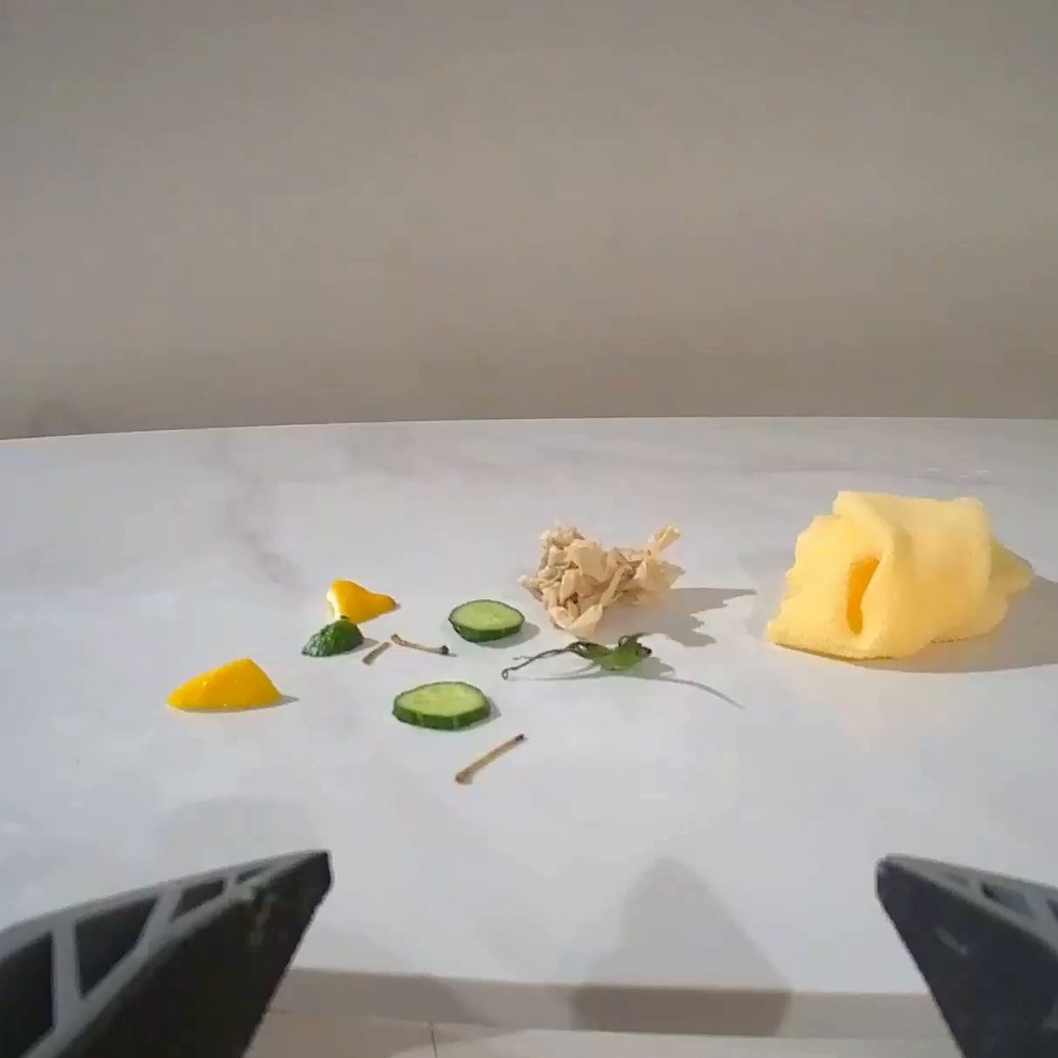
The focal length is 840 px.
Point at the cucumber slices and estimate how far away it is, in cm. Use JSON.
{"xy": [441, 704], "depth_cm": 25.1}
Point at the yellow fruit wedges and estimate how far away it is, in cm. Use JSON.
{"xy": [226, 685], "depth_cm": 26.2}
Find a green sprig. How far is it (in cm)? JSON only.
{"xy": [602, 656], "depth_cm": 28.8}
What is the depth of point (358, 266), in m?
1.020
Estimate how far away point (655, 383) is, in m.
1.075
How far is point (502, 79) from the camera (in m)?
0.940
